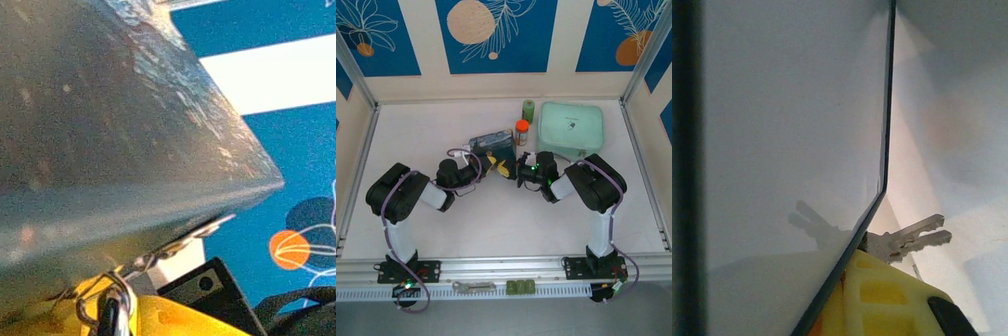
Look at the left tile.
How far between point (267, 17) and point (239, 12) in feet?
0.151

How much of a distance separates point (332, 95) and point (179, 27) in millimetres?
277

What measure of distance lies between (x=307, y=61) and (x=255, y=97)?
10.3 centimetres

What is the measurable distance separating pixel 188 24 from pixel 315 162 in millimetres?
316

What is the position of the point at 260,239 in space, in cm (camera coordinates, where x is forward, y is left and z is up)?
(71.4, -14.5, -11.4)

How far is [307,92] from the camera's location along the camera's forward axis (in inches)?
29.00

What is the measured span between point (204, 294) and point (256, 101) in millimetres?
598

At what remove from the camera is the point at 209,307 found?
178 mm

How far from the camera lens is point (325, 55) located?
0.741m

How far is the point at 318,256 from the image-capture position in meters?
0.706

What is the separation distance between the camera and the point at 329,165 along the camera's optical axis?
0.722 m

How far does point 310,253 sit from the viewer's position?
707 millimetres

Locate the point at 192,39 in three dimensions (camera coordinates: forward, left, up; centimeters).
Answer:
(75.6, -4.1, 22.4)

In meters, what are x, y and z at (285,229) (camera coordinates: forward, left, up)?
(0.714, -0.184, -0.097)

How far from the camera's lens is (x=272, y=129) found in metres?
0.733

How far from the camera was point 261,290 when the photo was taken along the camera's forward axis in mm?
705

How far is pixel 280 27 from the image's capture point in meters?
0.750
